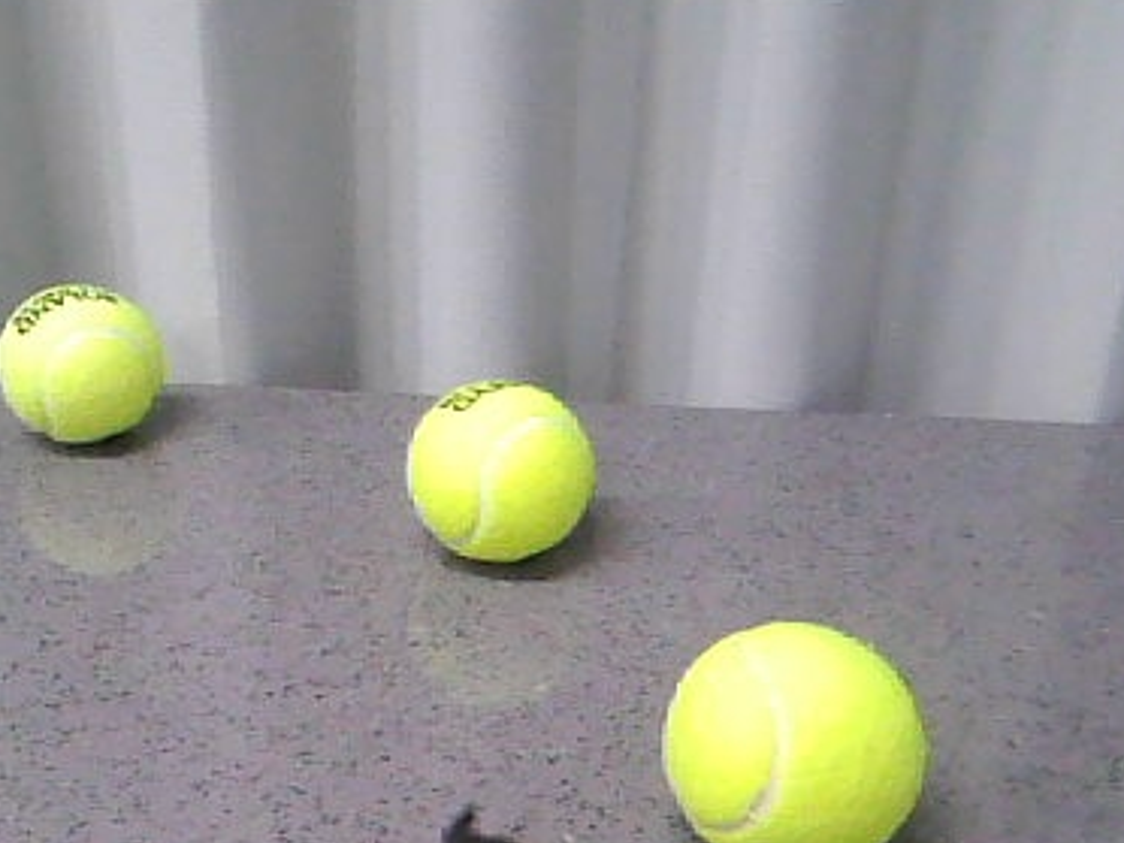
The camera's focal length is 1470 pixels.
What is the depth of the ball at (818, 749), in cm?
36.9
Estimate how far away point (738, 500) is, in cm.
59.2
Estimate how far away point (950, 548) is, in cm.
55.4
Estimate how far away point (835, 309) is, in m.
0.662
